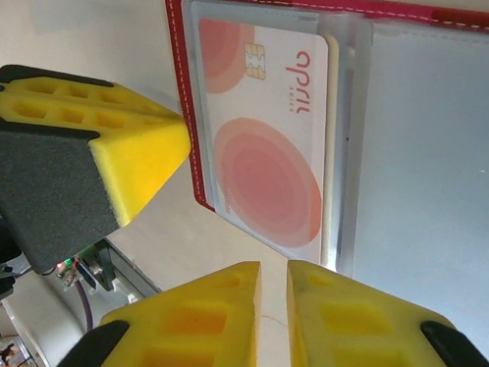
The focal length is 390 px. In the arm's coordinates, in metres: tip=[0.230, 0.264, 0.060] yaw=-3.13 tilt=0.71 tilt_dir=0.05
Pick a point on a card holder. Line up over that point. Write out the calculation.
Card holder: at (449, 183)
Going straight down, the gripper lands at: (358, 203)
Gap right in the image: about 0.023 m
Gap up in the image: about 0.015 m
Image right, in the arm's axes = (cos(yaw), sin(yaw)) = (cos(-3.13), sin(-3.13)) = (-1.000, -0.012)
Image up, in the arm's axes = (-sin(yaw), cos(yaw)) = (0.012, -1.000)
Move = gap right * image right + gap up * image up = 0.023 * (-1.000, -0.012) + 0.015 * (0.012, -1.000) = (-0.023, -0.015) m
New position = tip + move = (0.230, 0.264) + (-0.023, -0.015) = (0.207, 0.249) m
Distance to move = sqrt((-0.023)^2 + (-0.015)^2) = 0.027 m
Lined up before the move (within 0.02 m)? 0.027 >= 0.02, so no
